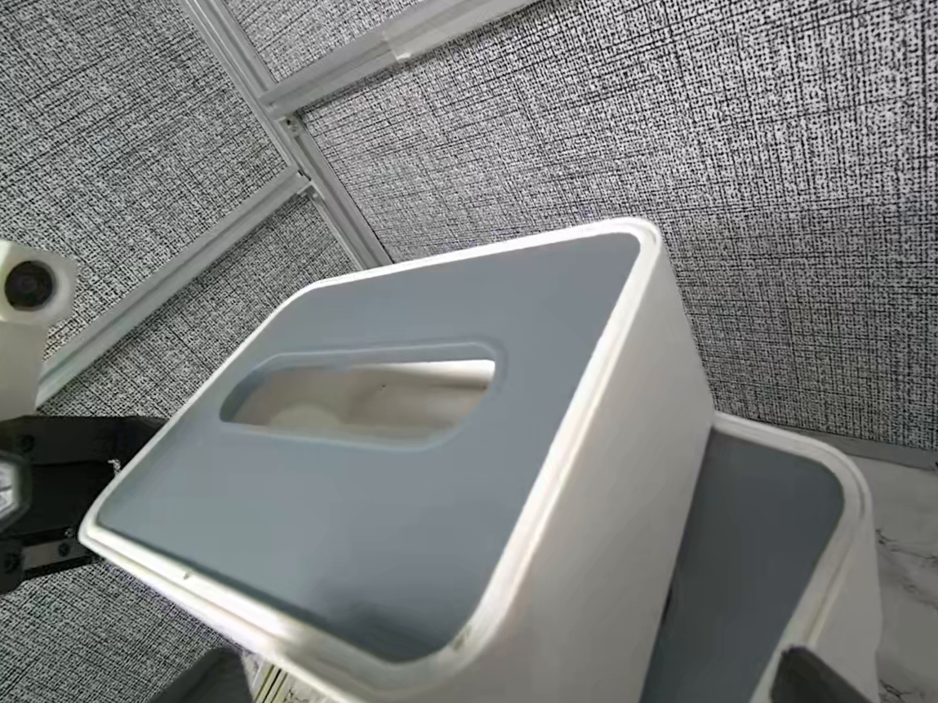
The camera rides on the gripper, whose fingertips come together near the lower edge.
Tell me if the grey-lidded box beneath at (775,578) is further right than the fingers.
yes

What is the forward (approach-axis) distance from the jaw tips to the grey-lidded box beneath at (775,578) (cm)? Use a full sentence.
Only counting the approach direction, the grey-lidded box beneath at (775,578) is forward of the fingertip plane by 3.2 centimeters.

